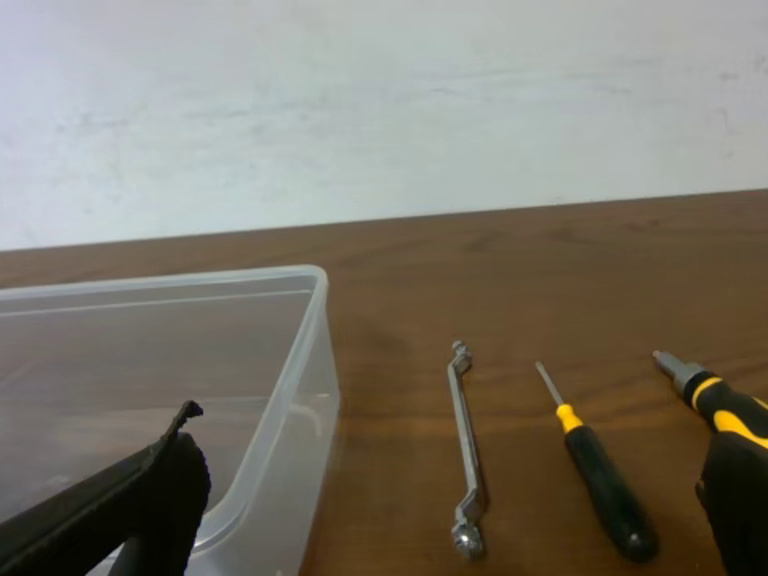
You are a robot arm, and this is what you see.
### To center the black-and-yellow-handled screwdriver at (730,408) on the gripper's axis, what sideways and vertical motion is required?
right by 6.1 in, then down by 4.3 in

